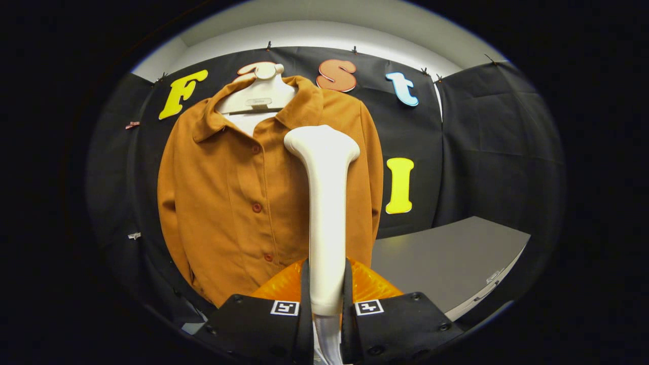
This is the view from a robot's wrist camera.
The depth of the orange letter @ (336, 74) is sixty-two centimetres.
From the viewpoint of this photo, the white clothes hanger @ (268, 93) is twenty-four centimetres away.
